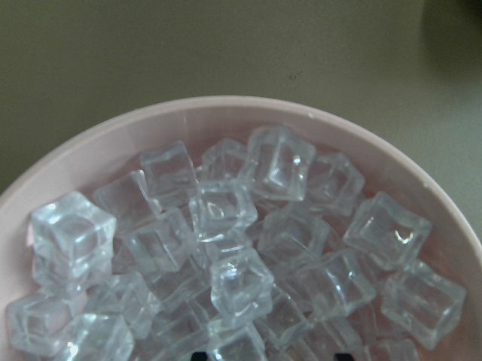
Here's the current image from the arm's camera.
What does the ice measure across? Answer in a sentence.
I'd say 3 cm.

